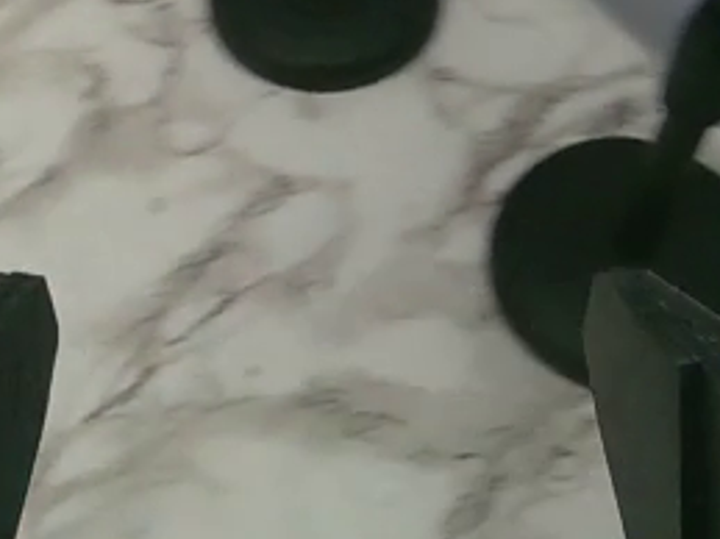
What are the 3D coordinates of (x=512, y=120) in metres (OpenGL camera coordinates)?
(0.066, 0.065, -0.469)

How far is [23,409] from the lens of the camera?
0.14 m

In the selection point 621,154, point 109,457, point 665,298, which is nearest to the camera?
point 665,298

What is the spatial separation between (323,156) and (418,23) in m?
0.08

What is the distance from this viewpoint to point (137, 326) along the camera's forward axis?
422 mm

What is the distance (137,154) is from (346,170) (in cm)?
8.9

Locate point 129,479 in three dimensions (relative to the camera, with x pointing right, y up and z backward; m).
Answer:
(-0.081, -0.073, -0.393)

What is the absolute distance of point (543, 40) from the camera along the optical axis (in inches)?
19.32

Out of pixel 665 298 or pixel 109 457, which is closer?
pixel 665 298

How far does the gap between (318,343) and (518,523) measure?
9.8 centimetres

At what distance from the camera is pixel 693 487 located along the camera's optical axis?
10.7 cm

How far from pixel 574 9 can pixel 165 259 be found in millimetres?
221

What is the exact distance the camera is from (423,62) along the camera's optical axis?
48.4 centimetres

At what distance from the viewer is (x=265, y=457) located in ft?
1.30

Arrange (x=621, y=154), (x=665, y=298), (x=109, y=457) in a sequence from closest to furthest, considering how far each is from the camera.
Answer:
(x=665, y=298) < (x=109, y=457) < (x=621, y=154)

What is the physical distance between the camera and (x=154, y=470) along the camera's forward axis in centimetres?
39.5

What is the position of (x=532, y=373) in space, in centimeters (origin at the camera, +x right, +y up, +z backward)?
(6.4, -3.8, -41.3)

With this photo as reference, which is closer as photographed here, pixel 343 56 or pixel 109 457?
pixel 109 457

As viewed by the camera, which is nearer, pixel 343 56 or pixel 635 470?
pixel 635 470

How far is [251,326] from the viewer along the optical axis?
0.42 meters

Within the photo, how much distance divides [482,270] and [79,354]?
0.518 ft

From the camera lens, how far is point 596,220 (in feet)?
1.41

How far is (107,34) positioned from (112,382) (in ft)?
0.56
